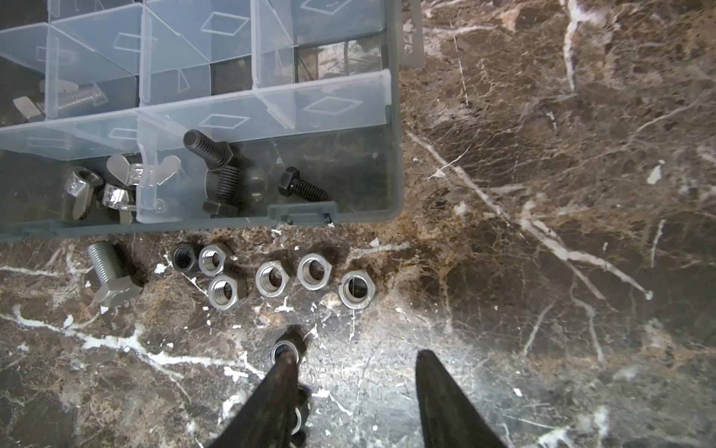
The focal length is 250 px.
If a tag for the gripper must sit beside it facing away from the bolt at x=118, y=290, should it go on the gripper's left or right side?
Right

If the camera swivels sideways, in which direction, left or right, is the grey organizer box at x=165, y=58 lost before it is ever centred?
Right

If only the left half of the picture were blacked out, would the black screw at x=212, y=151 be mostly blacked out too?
Yes

